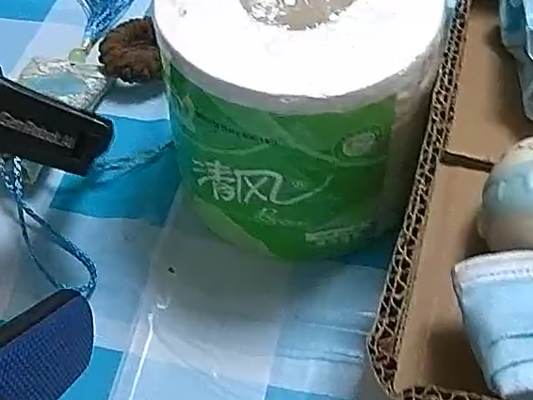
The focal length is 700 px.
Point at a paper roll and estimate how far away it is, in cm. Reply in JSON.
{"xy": [299, 26], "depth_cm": 22.0}
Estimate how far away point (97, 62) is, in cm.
33.4
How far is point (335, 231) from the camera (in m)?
0.261
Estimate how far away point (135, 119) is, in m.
0.323
